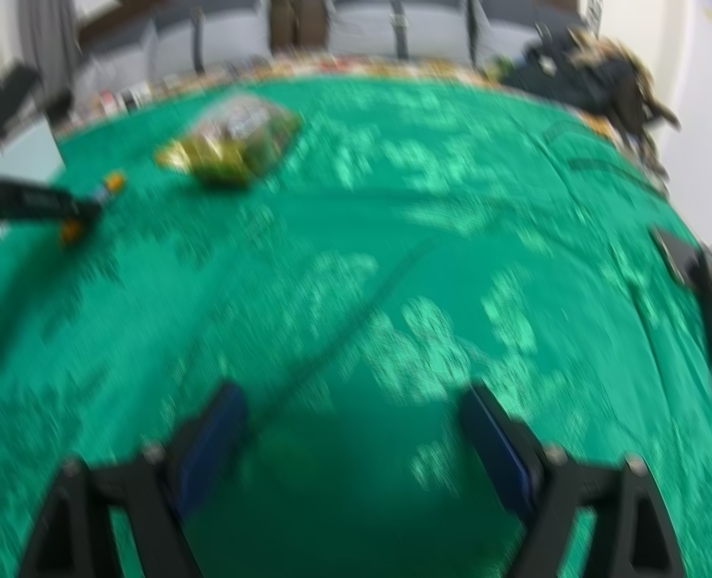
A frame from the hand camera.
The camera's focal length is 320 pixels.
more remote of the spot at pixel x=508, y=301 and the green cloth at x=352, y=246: The green cloth at x=352, y=246
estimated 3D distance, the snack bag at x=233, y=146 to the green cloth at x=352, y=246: 100 mm
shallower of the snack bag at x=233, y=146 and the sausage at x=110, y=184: The snack bag
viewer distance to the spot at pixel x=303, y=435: 108 mm
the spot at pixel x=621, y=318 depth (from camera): 139 mm
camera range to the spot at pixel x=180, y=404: 112 mm
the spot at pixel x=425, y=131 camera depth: 286 mm
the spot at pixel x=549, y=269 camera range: 163 mm
